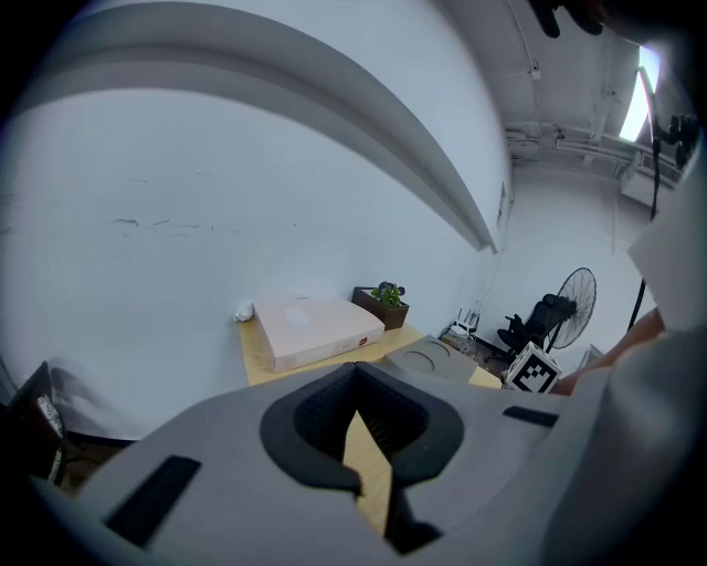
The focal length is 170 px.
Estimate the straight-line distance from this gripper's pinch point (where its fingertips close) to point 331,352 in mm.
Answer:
288

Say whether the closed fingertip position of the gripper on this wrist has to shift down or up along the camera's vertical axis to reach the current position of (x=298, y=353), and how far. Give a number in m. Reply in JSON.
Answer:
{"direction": "down", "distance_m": 0.085}

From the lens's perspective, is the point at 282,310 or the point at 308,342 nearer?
the point at 308,342

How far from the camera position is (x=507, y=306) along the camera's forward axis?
2.027 m

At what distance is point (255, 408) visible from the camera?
54 millimetres

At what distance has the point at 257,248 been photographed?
1.377 feet

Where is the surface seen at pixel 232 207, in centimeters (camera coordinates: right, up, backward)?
(-30.7, 19.2, -34.5)

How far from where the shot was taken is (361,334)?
42.2 centimetres

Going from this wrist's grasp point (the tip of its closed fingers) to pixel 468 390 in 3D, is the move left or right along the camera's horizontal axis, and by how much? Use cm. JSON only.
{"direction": "right", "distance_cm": 4.7}

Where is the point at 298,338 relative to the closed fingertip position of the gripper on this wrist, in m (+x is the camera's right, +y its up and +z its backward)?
(-0.126, -0.065, -0.226)

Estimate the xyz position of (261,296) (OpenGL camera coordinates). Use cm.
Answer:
(-28.0, -4.1, -46.3)

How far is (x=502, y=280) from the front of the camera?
2.076m

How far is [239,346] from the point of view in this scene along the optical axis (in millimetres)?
457

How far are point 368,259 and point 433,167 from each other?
0.558 meters

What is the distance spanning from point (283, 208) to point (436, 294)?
1248 mm

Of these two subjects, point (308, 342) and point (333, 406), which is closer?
point (333, 406)

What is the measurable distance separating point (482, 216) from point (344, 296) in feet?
3.951

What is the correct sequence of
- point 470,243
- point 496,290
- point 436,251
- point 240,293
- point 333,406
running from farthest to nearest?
point 496,290
point 470,243
point 436,251
point 240,293
point 333,406

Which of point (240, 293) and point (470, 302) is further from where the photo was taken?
point (470, 302)

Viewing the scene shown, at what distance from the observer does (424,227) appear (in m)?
0.865

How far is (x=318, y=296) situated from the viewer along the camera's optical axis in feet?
1.929

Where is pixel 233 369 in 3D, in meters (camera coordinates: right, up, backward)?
(-0.411, -0.296, -0.458)

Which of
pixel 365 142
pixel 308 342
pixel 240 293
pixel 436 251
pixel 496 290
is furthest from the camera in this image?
pixel 496 290

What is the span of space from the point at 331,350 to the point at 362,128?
707 millimetres

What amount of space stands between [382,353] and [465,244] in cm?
142.8

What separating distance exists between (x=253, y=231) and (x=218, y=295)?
20.3 centimetres

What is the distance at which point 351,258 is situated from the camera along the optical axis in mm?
633
